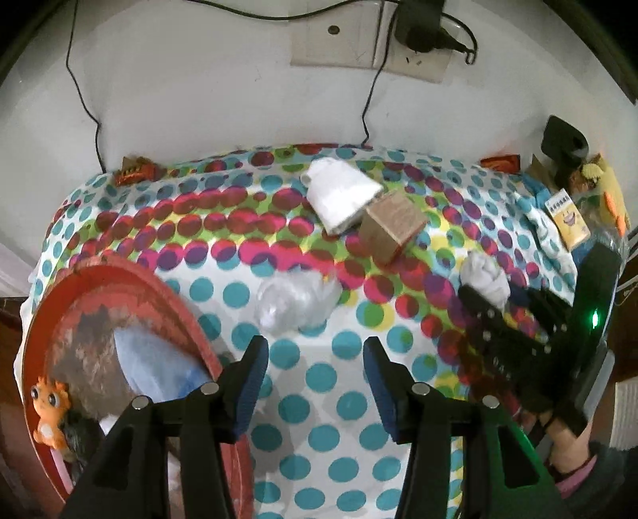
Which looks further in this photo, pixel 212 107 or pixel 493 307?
pixel 212 107

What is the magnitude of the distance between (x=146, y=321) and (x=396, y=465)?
0.253m

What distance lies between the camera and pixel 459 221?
245mm

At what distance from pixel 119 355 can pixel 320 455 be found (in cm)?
17.3

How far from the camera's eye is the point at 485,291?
181 millimetres

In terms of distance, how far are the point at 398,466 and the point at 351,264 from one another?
0.602 ft

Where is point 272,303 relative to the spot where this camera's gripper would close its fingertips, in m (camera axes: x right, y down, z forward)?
(-0.025, -0.018, 0.013)

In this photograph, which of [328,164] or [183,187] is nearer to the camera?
[328,164]

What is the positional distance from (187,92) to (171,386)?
0.280m

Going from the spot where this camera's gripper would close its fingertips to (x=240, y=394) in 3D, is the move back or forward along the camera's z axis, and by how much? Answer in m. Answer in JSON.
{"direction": "back", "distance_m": 0.055}

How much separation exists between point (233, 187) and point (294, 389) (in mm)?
213

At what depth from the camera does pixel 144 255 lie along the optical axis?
21.2 cm

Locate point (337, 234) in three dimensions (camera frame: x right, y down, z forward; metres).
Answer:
(0.021, -0.039, 0.226)

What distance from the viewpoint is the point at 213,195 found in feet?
0.801

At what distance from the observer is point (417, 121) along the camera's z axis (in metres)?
0.244

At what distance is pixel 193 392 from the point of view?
7.2 cm

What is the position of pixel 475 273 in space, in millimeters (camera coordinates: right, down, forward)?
(146, -2, 189)

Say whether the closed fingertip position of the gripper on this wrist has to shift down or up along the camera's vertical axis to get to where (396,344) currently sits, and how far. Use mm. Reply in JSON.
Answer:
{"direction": "down", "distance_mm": 22}

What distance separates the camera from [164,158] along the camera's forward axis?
0.259 meters

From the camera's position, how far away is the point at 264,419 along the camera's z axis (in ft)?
0.533

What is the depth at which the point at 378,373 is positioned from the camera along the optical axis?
0.091m

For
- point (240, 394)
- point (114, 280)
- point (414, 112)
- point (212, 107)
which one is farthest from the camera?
point (414, 112)

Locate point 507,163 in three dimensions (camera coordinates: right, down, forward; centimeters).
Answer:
(30.5, -17.9, 26.9)

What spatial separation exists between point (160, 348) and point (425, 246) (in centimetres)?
25.2

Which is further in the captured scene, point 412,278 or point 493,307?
point 412,278

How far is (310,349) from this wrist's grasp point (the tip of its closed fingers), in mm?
61

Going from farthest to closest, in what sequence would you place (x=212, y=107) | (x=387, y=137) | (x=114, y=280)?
(x=387, y=137), (x=212, y=107), (x=114, y=280)
